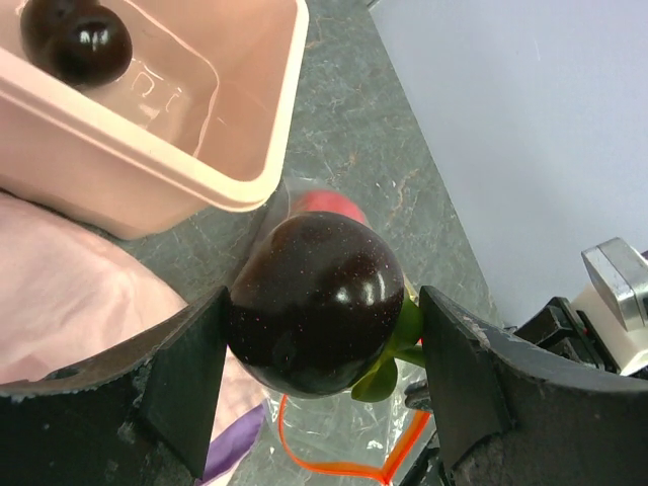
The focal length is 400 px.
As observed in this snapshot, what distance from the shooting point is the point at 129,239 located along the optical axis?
0.29m

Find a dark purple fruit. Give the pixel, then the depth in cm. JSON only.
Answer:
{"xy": [314, 314], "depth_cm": 11.0}

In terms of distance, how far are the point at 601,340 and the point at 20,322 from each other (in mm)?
332

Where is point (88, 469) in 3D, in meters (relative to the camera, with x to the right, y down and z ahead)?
(-0.039, 0.037, 0.063)

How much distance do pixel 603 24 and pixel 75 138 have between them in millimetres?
737

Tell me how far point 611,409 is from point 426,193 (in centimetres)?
66.3

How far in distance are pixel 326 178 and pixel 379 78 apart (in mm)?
309

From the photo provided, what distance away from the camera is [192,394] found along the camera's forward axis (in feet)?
0.34

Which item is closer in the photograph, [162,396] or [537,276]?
[162,396]

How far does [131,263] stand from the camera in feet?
0.84

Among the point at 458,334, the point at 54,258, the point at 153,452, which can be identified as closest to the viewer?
the point at 153,452

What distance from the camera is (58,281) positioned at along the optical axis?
213mm

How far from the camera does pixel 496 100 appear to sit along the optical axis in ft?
2.30

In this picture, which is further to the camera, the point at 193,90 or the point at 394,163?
the point at 394,163

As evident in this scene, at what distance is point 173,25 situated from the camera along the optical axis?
1.074 ft

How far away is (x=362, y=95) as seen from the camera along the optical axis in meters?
0.64

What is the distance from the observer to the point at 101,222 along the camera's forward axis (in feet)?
0.86

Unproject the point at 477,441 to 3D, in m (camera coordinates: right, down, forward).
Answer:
(0.034, 0.046, 0.090)
